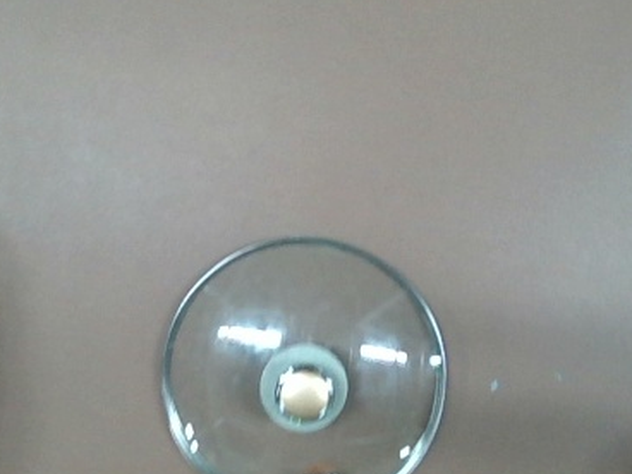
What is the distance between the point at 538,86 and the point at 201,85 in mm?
281

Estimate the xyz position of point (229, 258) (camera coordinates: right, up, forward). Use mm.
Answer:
(-74, -19, 562)

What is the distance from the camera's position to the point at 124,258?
560 millimetres

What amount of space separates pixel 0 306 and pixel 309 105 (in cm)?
31.7

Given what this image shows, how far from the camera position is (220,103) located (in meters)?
0.565

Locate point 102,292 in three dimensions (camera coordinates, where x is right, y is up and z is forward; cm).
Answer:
(-18.4, -4.8, 55.9)

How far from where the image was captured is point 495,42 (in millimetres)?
576

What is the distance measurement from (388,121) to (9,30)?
330mm

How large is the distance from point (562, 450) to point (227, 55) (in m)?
0.440

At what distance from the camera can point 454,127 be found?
573mm

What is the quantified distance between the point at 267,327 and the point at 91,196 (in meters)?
0.187

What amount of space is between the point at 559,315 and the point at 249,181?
285 mm

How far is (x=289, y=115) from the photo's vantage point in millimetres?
568

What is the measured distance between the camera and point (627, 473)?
0.574 metres

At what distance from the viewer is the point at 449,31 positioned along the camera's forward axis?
57.4cm

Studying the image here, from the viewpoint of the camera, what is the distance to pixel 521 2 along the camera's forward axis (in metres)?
0.577

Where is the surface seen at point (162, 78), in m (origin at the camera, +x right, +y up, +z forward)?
(-0.130, 0.134, 0.564)

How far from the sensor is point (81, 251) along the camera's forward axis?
55.9cm
